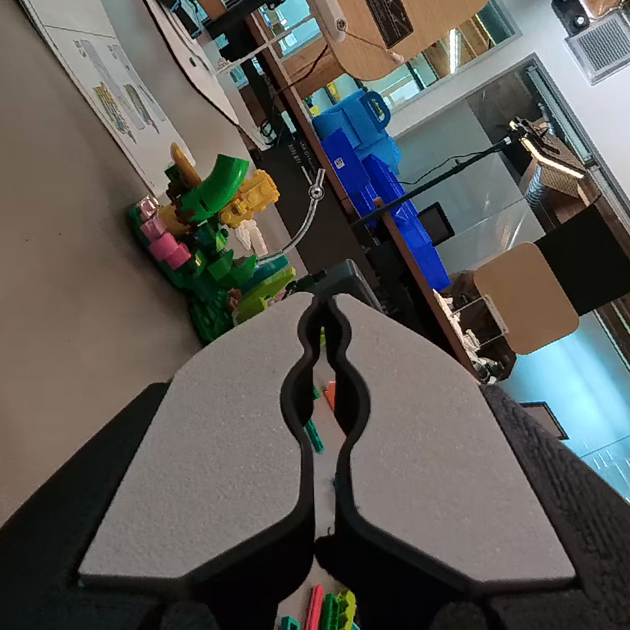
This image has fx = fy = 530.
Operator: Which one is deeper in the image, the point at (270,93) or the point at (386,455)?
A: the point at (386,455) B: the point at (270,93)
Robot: B
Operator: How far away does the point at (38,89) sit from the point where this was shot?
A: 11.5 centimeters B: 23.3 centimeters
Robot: B
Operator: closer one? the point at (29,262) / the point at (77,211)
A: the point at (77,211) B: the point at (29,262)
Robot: B
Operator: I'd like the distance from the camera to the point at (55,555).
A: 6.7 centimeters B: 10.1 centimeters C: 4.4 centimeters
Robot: A
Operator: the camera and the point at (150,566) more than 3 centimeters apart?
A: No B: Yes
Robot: B
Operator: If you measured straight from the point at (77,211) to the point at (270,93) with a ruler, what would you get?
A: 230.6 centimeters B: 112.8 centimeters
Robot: A
